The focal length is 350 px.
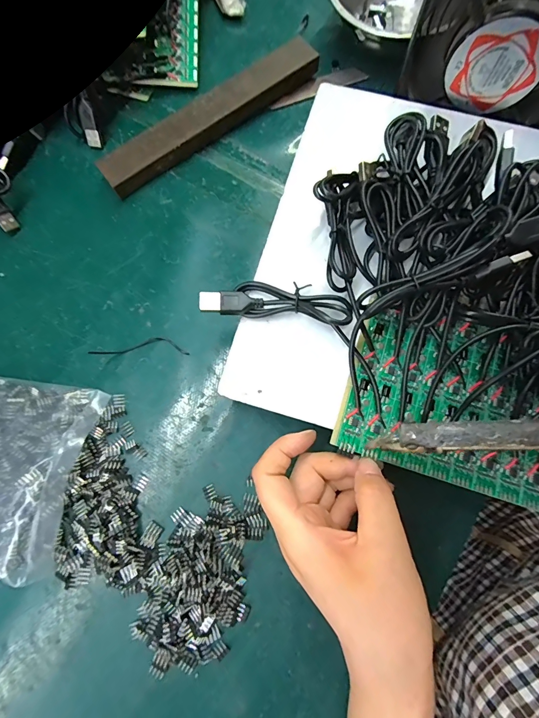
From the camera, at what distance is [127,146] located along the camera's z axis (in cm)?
28.5

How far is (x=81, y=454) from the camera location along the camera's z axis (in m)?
0.239

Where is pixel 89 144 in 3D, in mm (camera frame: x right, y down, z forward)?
(-155, -185, 298)

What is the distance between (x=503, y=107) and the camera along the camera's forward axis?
0.258 meters

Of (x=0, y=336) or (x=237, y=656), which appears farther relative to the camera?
(x=0, y=336)

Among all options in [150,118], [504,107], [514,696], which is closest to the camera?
[514,696]

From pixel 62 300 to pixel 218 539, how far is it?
212mm

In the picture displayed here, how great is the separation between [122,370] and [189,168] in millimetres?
178

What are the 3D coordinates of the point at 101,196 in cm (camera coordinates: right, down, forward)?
(-14.1, -13.7, 29.3)

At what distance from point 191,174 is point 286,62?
12.6 cm

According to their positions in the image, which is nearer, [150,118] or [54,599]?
[54,599]

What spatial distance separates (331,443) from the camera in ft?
0.684

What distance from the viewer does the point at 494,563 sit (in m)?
0.266

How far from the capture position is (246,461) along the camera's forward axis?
239 mm

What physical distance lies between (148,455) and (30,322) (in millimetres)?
141

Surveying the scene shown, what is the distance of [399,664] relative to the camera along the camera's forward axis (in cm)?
15.2

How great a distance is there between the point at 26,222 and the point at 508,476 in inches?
15.58

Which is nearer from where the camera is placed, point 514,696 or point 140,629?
point 514,696

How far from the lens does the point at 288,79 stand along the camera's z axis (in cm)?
29.9

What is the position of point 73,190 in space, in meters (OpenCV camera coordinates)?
(-0.167, -0.144, 0.296)

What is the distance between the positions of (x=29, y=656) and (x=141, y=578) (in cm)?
8.1

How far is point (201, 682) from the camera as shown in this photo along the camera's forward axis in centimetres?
20.9

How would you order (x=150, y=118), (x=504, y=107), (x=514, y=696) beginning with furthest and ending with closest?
(x=150, y=118)
(x=504, y=107)
(x=514, y=696)
